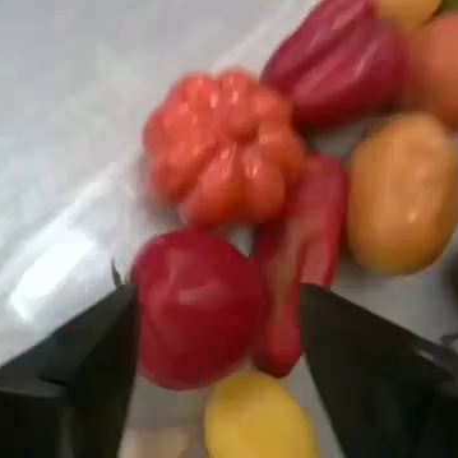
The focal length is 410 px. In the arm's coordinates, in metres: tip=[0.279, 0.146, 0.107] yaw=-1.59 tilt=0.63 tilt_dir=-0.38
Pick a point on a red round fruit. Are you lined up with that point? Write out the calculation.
Red round fruit: pixel (197, 305)
Where the gripper would land if it went straight down: (175, 313)
Error right in the picture ≈ 0.008 m
Error up in the picture ≈ 0.003 m
Picture right, in the arm's axes = (cos(yaw), sin(yaw)) = (cos(-1.59), sin(-1.59)) = (-0.019, -1.000)
Picture up, in the arm's axes = (-sin(yaw), cos(yaw)) = (1.000, -0.019)
Move = error right × picture right + error up × picture up = 0.008 × (-0.019, -1.000) + 0.003 × (1.000, -0.019) = (0.003, -0.008) m
Goal = tip + move = (0.279, 0.146) + (0.003, -0.008) = (0.282, 0.138) m
Length of the move = √(0.003² + (-0.008)²) = 0.009 m
Lined up (within 0.02 m)? 0.009 < 0.02, so yes
